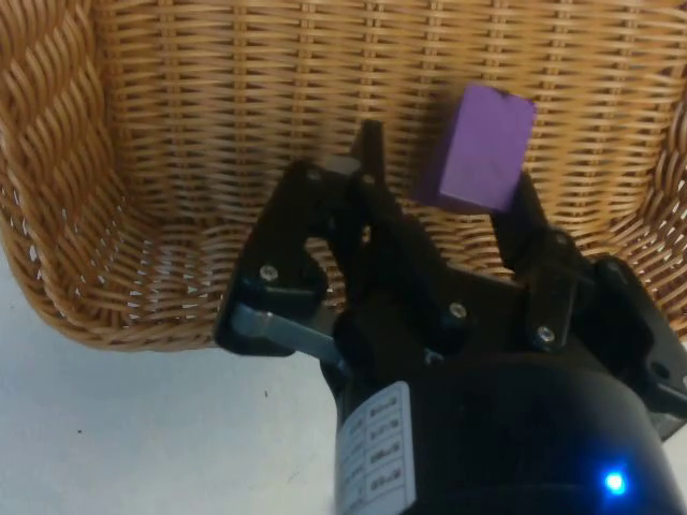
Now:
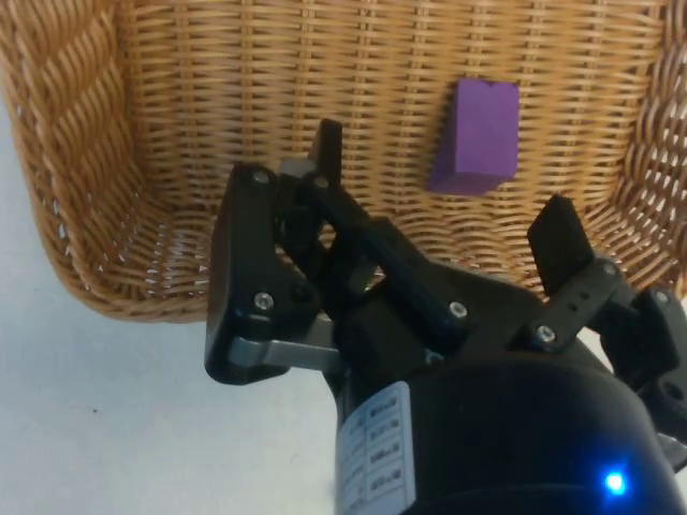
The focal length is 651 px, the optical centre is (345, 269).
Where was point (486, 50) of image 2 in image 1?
[507, 50]
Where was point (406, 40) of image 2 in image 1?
[417, 37]
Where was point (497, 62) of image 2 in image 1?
[518, 62]
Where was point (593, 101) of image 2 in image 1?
[622, 105]
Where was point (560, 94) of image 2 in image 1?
[587, 98]
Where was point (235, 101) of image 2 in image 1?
[227, 105]
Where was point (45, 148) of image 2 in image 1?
[10, 162]
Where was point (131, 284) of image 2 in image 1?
[111, 310]
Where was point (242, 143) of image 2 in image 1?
[234, 151]
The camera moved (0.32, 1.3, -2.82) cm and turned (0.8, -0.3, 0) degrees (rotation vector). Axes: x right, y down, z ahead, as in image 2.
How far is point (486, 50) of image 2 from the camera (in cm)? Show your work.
Match in image 1: (507, 50)
Lens distortion: small
Without the rotation = (507, 50) rotated by (-0.8, 0.3, 0) degrees = (510, 60)
Shift in x = 510 − 486 = 24 px
Pixels from centre = 510 − 345 = 165 px
Depth = (focal length × move right − pixels from centre × move ahead) ÷ shift = (651 × 0.32 − 165 × (-2.82)) ÷ 24 = (208.32 − (-465.3)) ÷ 24 = 673.62 ÷ 24 = 28.1 cm
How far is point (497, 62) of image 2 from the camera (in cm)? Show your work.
Match in image 1: (518, 62)
Lens distortion: small
Without the rotation = (518, 62) rotated by (-0.8, 0.3, 0) degrees = (521, 72)
Shift in x = 521 − 497 = 24 px
Pixels from centre = 521 − 345 = 176 px
Depth = (focal length × move right − pixels from centre × move ahead) ÷ shift = (651 × 0.32 − 176 × (-2.82)) ÷ 24 = (208.32 − (-496.32)) ÷ 24 = 704.64 ÷ 24 = 29.4 cm
